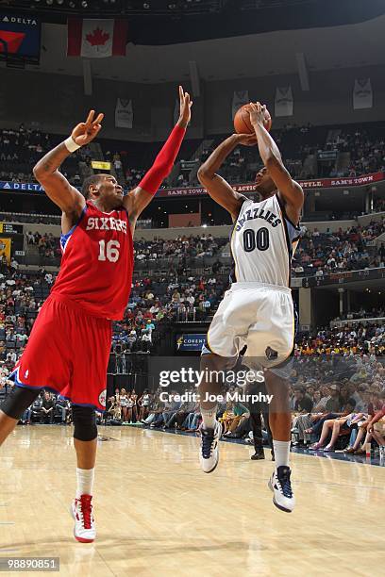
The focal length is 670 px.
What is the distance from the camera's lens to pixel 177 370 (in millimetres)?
18344

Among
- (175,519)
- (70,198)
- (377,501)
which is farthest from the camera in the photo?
(377,501)

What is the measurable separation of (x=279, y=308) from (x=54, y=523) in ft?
6.74

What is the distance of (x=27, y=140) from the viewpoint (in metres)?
37.5

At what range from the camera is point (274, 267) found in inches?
173

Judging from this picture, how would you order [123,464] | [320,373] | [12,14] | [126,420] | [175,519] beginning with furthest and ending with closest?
[12,14] > [126,420] > [320,373] > [123,464] > [175,519]

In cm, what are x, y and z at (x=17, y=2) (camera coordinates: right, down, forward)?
(-811, -1326, 3092)

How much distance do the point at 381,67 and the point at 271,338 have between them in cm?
3624

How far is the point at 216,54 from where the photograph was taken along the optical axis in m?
35.6

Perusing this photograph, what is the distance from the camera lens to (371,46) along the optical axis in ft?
114

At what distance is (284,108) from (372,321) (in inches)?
740

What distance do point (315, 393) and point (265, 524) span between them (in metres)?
7.46

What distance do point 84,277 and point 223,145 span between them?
57.0 inches

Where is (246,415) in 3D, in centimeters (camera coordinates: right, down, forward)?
(113, 265, 1392)

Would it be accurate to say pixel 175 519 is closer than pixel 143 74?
Yes

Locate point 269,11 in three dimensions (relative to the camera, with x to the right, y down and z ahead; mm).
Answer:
(3540, -12748, 30734)

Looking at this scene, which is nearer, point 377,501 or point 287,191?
point 287,191

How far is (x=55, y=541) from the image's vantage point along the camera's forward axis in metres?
3.83

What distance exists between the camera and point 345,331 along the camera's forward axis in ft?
72.9

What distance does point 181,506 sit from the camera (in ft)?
17.6

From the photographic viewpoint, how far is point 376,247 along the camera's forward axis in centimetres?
2675

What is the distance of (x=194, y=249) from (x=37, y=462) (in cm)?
2271

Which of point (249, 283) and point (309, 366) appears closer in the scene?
point (249, 283)
